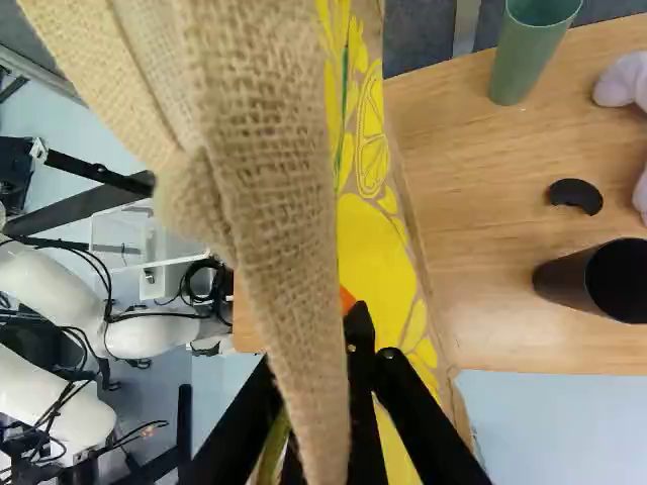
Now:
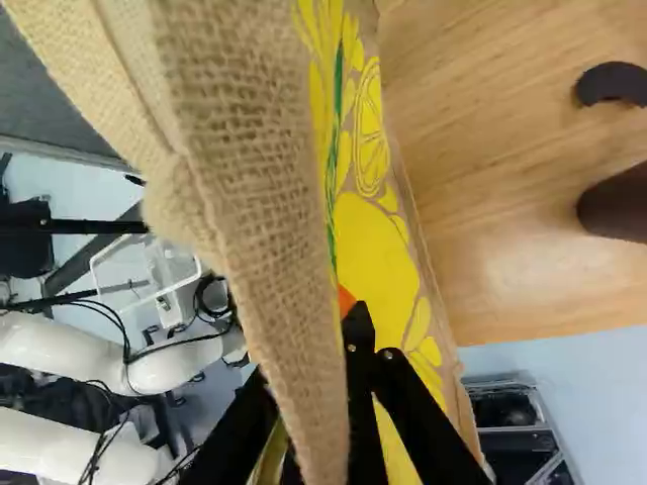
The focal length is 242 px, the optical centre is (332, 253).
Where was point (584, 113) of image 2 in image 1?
[550, 208]
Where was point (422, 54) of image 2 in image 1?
[445, 133]
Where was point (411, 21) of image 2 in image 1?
[443, 108]
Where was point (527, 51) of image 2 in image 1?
[520, 155]
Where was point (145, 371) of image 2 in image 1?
[125, 333]
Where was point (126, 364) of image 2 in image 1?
[108, 322]
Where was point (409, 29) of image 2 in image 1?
[441, 113]
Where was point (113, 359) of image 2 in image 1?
[95, 313]
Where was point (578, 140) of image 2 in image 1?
[542, 227]
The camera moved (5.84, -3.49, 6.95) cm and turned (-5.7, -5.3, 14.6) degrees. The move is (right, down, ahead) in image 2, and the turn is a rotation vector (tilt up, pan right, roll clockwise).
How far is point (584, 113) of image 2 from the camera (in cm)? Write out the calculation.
In image 1: (550, 208)
Lens distortion: too large to triangulate
Estimated depth ≈ 28.4 cm
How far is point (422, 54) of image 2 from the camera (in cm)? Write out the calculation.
In image 1: (445, 133)
Lens distortion: small
Corrected for the turn = (445, 133) rotated by (5.7, 5.3, -14.6) degrees = (440, 64)
Shift in x = 440 − 422 = 18 px
Pixels from centre = 440 − 332 = 108 px
Depth = (focal length × move right − pixels from centre × move ahead) / shift = (242 × 5.84 − 108 × 6.95) / 18 = (1413.28 − 750.6) / 18 = 662.68 / 18 = 36.8 cm
